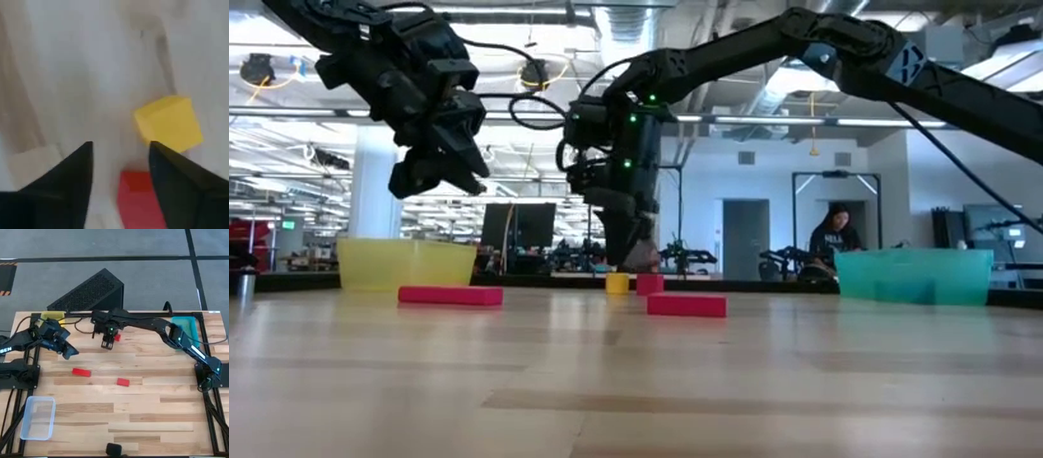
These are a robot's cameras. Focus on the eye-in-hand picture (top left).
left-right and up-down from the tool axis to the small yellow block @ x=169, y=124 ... right by 3 cm; up by 1 cm
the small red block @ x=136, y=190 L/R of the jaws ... right
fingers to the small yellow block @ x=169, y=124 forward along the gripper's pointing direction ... 2 cm
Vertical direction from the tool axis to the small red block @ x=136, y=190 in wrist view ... down
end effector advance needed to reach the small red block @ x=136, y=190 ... 1 cm
